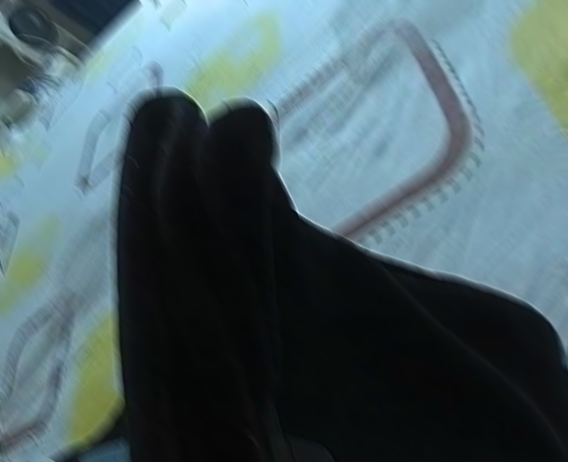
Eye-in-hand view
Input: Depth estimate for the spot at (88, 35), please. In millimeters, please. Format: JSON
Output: {"value_mm": 2894}
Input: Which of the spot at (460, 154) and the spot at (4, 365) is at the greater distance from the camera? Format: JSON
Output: {"value": "spot at (4, 365)"}
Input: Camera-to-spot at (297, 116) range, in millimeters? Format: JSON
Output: {"value_mm": 549}
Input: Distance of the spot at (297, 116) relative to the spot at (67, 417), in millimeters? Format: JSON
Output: {"value_mm": 443}
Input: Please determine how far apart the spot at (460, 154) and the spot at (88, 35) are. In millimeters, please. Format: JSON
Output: {"value_mm": 3073}
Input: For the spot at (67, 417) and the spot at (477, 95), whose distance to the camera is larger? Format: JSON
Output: {"value": "spot at (67, 417)"}
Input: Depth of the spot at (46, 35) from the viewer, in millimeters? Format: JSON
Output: {"value_mm": 2533}
